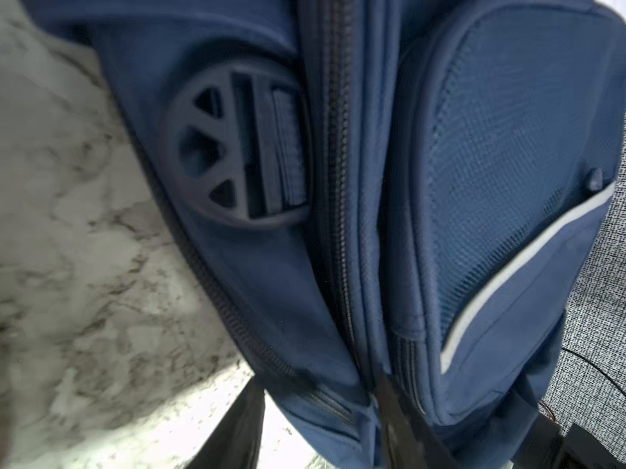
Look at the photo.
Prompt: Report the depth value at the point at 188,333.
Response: Approximately 0.088 m

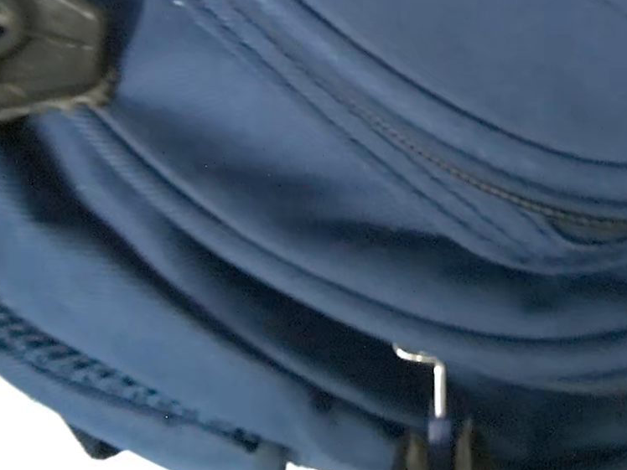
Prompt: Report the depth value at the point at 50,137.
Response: Approximately 0.108 m

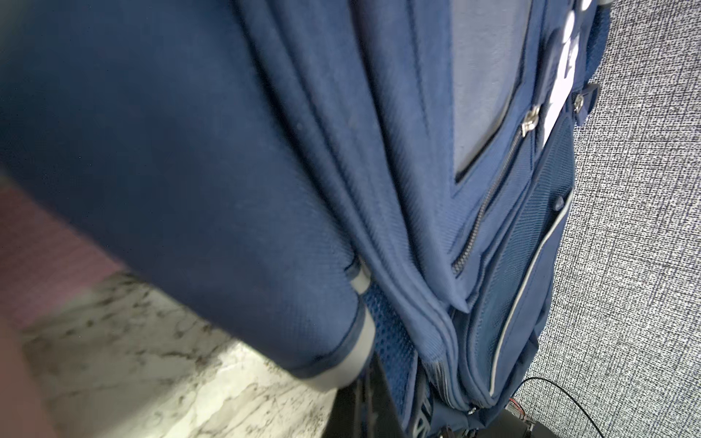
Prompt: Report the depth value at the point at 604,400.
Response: Approximately 0.505 m

